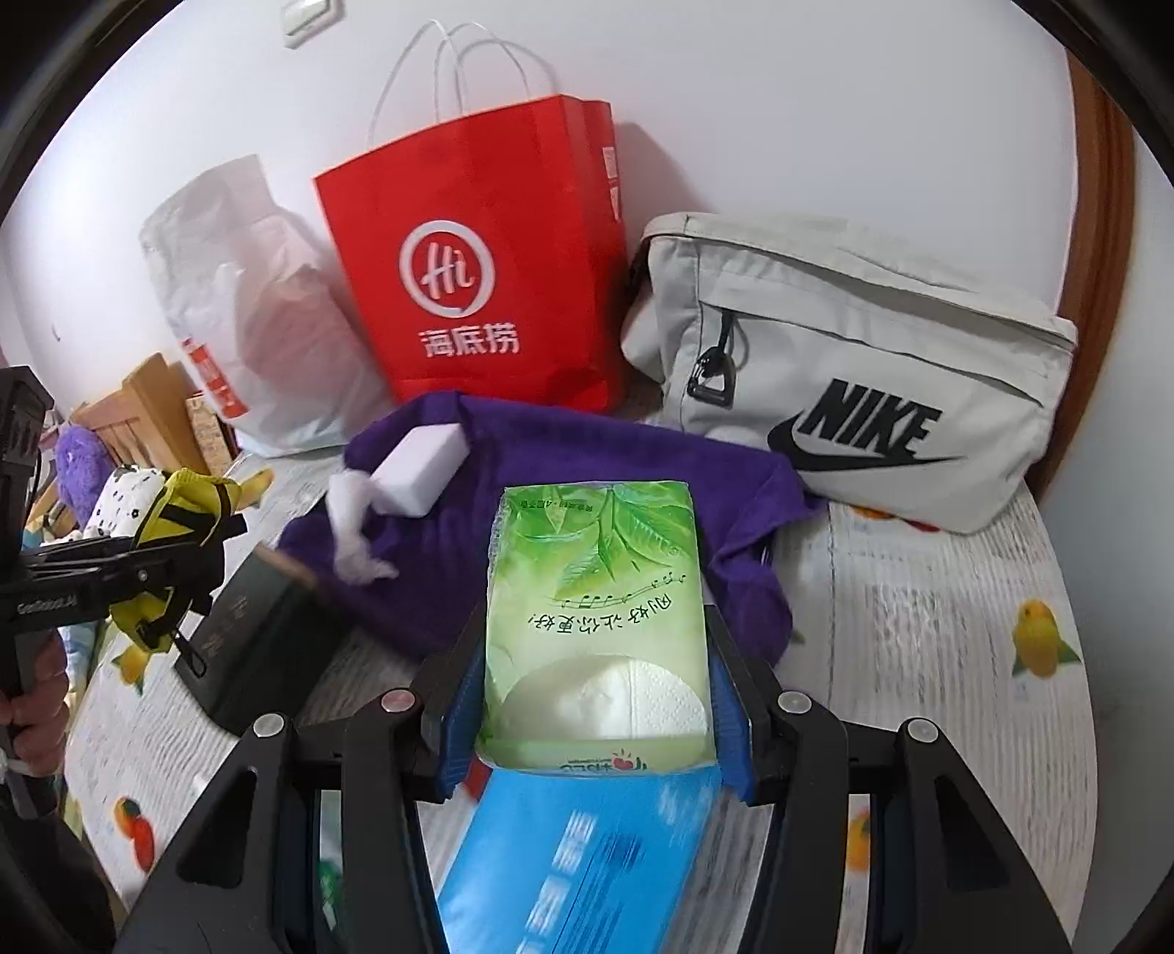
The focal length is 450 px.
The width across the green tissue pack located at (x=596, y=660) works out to 5 cm.
